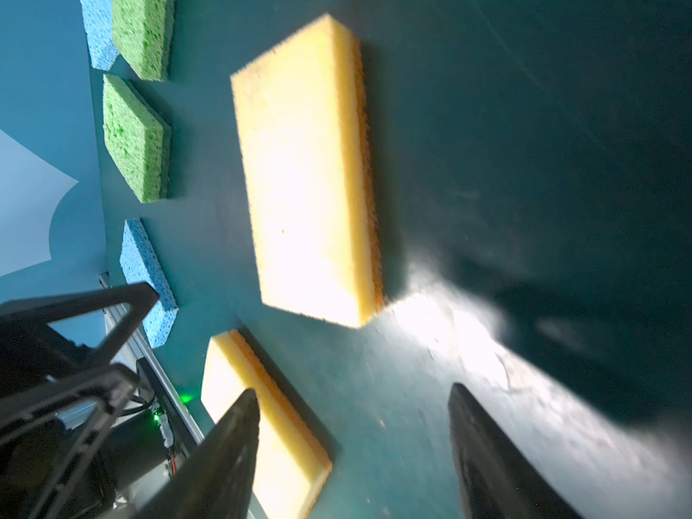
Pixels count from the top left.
1. Would the outer green sponge at [137, 133] need to be nudged right or left to be horizontally centred in the image?
right
2. Tell me: right or left, which direction moves the gripper toward the holey blue sponge at [140, 265]?
left
3. Toward the outer green sponge at [137, 133]: does the yellow sponge at [299, 92] go closer to the camera or farther from the camera?
farther
4. Hey, if I want the gripper to keep clear of the outer green sponge at [137, 133], should it head down or up in the picture?
down
5. What's the vertical direction in the image for the gripper to approach the yellow sponge at [299, 92]?
up
6. So in this frame, is the gripper off to the right or the left of the yellow sponge at [299, 92]?
right
7. Which direction on screen, down or up, brings the outer green sponge at [137, 133] to the holey blue sponge at [140, 265]?
down
